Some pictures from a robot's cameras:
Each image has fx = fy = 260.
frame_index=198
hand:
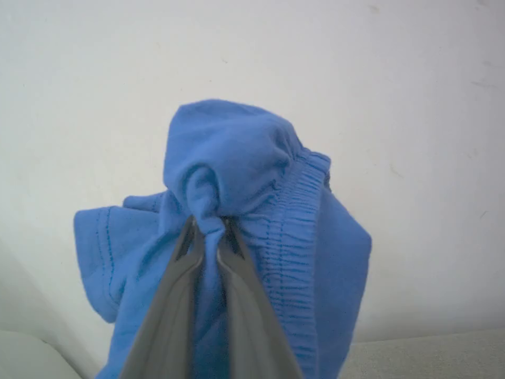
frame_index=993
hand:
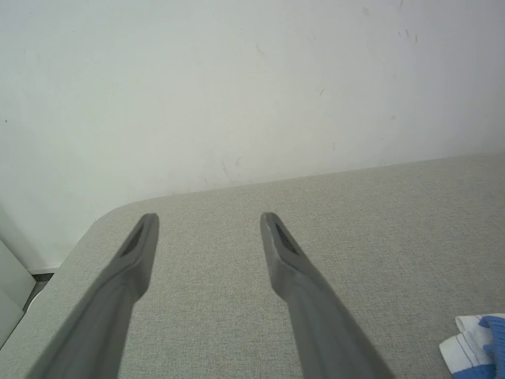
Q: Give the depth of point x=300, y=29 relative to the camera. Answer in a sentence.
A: Its depth is about 0.504 m.
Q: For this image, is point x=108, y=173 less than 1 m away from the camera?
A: yep
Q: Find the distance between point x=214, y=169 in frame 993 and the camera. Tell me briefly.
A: Roughly 0.668 m from the viewpoint.
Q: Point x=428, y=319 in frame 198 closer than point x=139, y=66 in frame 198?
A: nope
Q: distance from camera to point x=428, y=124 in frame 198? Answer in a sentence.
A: It's 0.370 m away.
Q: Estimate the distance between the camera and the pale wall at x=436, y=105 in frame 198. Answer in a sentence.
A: The depth is 0.359 m.
